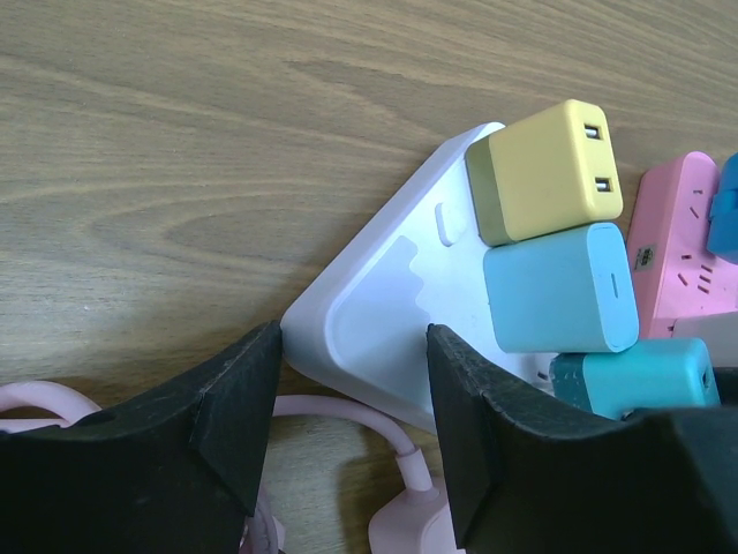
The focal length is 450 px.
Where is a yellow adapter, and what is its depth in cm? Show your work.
Location: (542, 173)
Edges: (472, 187), (612, 154)
Apparent size = sqrt((612 - 472)^2 + (187 - 154)^2) = 144 px
True size ≈ 4.8 cm
Depth = focal length * true size / apparent size = 450 * 4.8 / 144 = 15.0 cm
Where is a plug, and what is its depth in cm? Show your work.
Location: (662, 372)
Edges: (629, 349), (638, 409)
Apparent size = sqrt((638 - 629)^2 + (409 - 349)^2) = 61 px
True size ≈ 1.9 cm
Depth = focal length * true size / apparent size = 450 * 1.9 / 61 = 14.0 cm
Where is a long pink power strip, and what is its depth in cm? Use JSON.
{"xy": [680, 282], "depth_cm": 23.6}
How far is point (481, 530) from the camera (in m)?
0.082
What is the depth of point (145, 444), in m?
0.064
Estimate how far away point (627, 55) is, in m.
0.289
